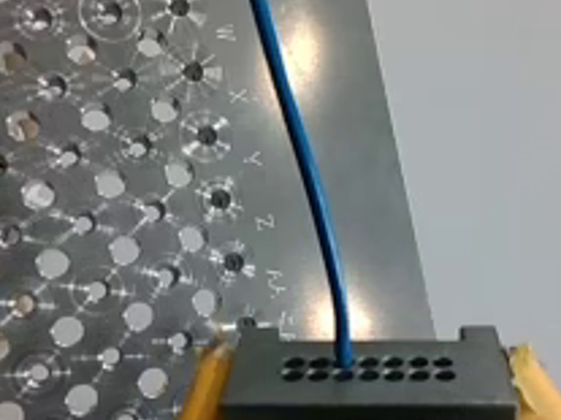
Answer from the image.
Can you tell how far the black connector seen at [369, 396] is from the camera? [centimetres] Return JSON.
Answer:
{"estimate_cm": 11.0}
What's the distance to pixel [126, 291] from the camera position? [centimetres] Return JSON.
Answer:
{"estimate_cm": 24.5}
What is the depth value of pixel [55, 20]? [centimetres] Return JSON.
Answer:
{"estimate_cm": 24.9}
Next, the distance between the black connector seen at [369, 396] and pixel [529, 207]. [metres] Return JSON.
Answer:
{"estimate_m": 0.810}
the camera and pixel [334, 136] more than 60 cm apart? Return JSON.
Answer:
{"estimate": false}
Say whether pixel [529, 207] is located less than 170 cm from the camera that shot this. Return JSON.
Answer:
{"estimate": true}
